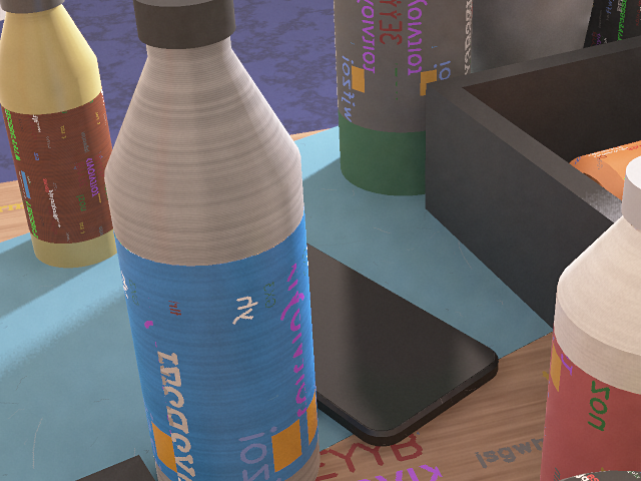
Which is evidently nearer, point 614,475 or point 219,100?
point 614,475

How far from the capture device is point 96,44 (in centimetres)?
284.9

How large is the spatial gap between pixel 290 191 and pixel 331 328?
152 millimetres

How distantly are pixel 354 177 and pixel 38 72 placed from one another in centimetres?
19.5

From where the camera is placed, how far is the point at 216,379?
35.0 cm

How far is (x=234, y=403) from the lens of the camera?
35.7 centimetres

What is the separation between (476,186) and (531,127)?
0.230 ft

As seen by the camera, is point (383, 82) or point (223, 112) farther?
point (383, 82)

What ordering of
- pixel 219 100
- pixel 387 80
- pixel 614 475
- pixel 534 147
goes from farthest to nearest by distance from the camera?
pixel 387 80 → pixel 534 147 → pixel 219 100 → pixel 614 475

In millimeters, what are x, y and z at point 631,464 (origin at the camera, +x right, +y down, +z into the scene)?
(97, 70, 325)

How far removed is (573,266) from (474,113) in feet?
0.607

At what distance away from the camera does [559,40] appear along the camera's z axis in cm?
59.2

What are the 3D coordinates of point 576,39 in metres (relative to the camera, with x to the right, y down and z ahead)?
(0.148, -0.116, 0.599)

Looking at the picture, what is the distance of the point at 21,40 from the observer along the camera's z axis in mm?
486

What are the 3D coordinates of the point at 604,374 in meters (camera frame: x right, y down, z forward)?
(0.086, 0.040, 0.314)

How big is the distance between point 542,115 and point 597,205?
0.147 m

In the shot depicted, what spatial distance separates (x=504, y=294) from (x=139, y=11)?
10.30 inches

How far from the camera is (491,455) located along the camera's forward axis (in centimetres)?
41.2

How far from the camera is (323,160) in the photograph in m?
0.632

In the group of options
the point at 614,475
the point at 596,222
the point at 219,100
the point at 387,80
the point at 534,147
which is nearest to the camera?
the point at 614,475

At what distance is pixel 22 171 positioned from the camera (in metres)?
0.520

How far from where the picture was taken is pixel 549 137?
572 mm

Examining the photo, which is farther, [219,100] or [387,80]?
[387,80]
